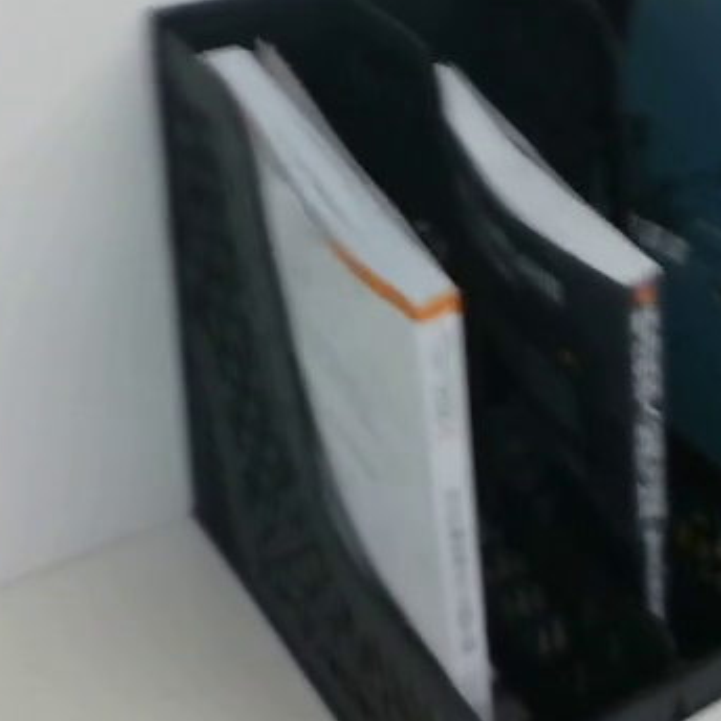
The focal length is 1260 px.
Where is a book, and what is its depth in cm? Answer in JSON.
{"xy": [374, 307], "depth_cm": 39.6}
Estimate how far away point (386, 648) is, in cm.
47.7
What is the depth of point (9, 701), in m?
0.563
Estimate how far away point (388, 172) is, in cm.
54.4
